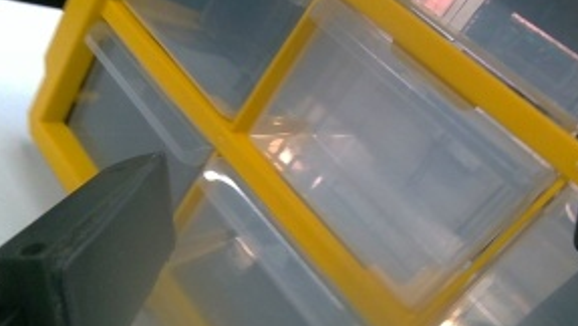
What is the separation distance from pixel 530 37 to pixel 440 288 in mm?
102

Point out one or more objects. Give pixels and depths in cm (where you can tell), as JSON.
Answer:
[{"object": "organizer", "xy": [343, 25], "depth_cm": 18.0}, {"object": "clear drawer", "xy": [393, 164]}]

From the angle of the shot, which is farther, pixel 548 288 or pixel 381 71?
pixel 381 71

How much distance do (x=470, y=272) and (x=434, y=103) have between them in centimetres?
6.7

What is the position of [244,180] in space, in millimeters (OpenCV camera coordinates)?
(-20, 8, 213)

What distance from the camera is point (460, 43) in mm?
161

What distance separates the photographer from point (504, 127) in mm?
149

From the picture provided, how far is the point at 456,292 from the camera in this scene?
0.167 m

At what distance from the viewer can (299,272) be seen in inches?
7.81

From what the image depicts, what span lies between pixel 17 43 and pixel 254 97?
11.46 inches

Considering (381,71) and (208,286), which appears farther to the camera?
(208,286)

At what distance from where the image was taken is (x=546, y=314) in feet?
0.498

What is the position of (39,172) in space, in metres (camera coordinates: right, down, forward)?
(-0.158, 0.005, 0.298)

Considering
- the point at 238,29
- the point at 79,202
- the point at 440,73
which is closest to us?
the point at 79,202

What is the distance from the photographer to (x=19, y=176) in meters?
0.287

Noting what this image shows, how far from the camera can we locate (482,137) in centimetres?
15.6

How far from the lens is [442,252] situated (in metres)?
0.169
